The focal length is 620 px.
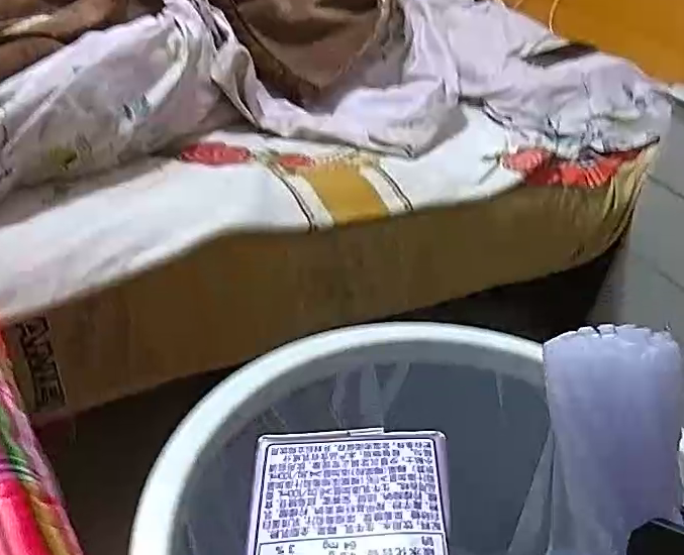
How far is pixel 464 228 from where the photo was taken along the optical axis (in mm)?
768

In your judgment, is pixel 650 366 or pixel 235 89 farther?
pixel 235 89

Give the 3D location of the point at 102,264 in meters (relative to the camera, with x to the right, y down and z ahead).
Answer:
(-0.213, -0.018, 0.530)

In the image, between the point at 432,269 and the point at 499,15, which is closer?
the point at 432,269

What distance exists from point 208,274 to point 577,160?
622mm

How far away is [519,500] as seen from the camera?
0.967 ft

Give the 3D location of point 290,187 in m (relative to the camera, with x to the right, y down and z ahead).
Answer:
(-0.055, -0.099, 0.667)

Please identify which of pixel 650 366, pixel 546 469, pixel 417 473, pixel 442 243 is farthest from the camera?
pixel 442 243

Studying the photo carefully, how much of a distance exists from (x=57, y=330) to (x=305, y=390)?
352mm

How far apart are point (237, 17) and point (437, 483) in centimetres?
85.1

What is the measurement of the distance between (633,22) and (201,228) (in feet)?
3.634

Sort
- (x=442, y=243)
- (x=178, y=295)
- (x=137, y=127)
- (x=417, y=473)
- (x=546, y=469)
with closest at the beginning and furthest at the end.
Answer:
(x=417, y=473), (x=546, y=469), (x=178, y=295), (x=137, y=127), (x=442, y=243)

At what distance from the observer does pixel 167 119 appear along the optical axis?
696 mm

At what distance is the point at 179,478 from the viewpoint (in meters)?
0.188

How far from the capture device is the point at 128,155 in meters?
0.669

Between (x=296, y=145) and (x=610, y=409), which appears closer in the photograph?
(x=610, y=409)

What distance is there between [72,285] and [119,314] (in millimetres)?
55

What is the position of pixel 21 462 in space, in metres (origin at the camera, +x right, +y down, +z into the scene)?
(-0.120, 0.063, 0.202)

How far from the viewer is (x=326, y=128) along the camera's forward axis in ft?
2.674

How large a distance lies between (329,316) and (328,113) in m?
0.317

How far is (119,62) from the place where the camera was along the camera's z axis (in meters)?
0.626

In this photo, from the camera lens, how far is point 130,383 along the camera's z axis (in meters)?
0.579

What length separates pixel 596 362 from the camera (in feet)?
0.500
